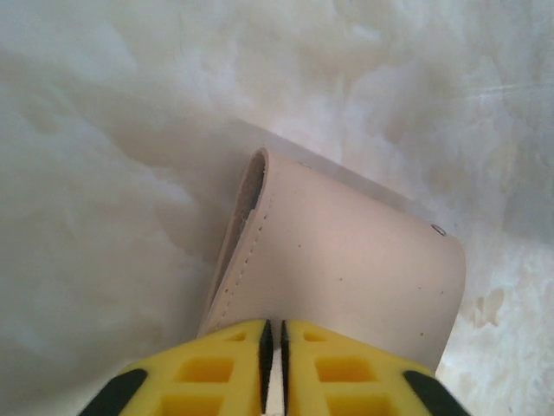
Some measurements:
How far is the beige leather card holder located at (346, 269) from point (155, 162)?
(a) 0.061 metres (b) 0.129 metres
(a)
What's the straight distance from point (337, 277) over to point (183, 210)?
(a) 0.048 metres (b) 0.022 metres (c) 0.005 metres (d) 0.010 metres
(a)
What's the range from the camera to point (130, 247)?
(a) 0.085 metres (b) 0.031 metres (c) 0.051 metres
(a)
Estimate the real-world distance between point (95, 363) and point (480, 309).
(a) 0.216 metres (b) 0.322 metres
(a)
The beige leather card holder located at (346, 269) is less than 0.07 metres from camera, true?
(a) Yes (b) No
(b)
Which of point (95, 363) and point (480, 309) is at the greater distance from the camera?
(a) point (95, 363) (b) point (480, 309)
(b)
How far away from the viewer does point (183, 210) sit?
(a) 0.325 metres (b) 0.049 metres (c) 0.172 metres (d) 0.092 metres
(d)
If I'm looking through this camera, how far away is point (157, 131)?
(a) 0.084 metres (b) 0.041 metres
(a)
